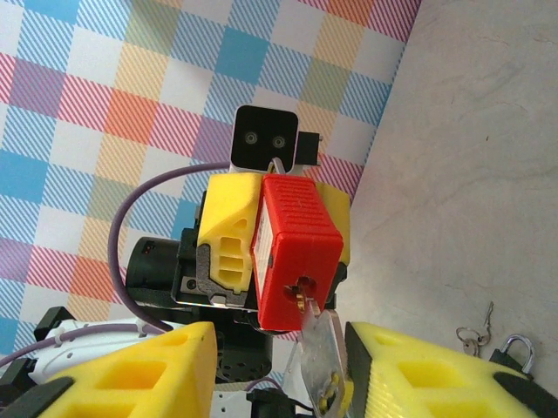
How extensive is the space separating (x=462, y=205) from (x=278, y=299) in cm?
34.2

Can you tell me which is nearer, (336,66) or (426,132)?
(426,132)

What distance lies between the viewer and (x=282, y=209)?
0.109 meters

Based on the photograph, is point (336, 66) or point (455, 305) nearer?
point (455, 305)

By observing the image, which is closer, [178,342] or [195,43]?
[178,342]

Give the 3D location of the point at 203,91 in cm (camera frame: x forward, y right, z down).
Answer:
(67.0, -14.0, -23.4)

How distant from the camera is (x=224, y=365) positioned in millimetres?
286

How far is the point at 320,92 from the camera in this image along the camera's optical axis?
2.277 ft

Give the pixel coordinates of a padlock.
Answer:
(514,352)

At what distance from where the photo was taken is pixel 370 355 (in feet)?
0.232

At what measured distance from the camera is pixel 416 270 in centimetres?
42.7

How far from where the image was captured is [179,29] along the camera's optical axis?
644 millimetres

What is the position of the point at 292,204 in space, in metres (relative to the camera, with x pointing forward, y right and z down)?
(0.112, 0.006, -0.002)

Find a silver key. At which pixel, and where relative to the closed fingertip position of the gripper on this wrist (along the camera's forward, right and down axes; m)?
(320,357), offset (-0.008, 0.010, 0.002)

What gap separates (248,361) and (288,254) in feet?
0.720

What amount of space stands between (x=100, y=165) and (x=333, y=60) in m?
0.510

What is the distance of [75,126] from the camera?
25.93 inches

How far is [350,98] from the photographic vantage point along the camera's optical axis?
703mm

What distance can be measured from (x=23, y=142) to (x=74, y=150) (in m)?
0.095
